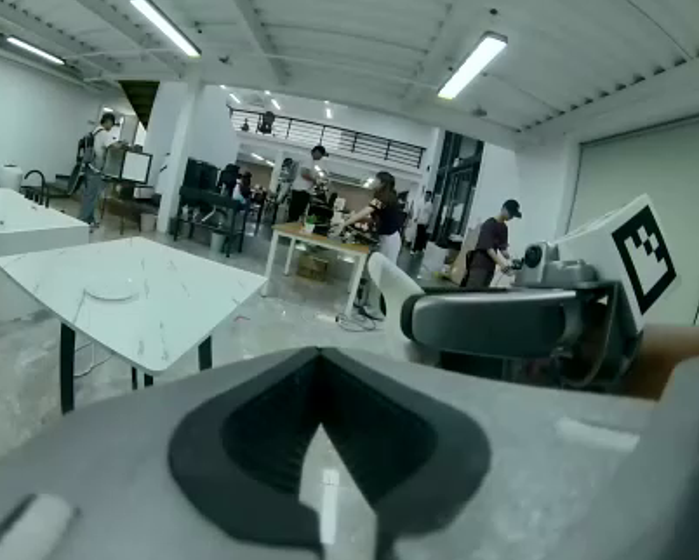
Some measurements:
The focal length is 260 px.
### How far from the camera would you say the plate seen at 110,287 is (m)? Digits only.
0.583

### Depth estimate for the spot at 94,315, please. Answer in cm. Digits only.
46.2

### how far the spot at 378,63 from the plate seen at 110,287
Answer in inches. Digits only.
135.7

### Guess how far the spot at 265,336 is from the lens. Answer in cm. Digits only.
206.0

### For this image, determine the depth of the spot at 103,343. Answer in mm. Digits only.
412

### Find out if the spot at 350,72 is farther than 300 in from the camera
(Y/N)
N.

